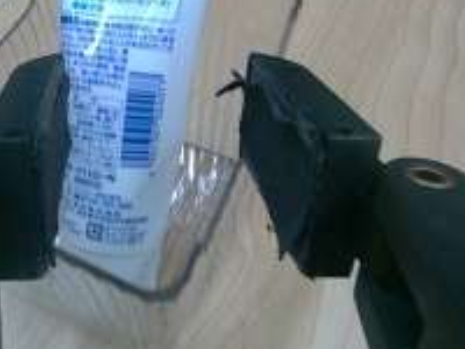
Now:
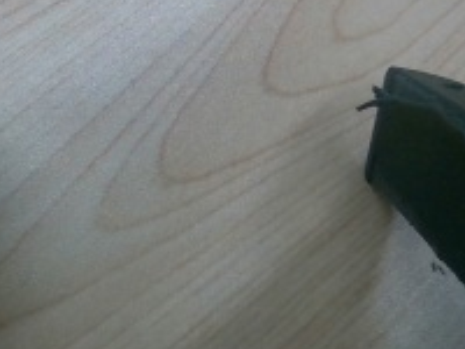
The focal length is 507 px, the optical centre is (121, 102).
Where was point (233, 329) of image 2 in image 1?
out of view
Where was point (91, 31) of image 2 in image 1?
out of view
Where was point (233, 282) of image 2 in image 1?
out of view
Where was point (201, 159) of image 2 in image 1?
out of view
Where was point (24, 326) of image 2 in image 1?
out of view
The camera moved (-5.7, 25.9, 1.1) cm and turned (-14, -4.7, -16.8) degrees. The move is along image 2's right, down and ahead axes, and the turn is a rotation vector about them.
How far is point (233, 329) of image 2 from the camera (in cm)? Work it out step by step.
Match in image 1: out of view, so can't triangulate
Depth ≈ 8.9 cm
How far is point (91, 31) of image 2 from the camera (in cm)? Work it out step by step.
Match in image 1: out of view, so can't triangulate
Depth ≈ 11.3 cm
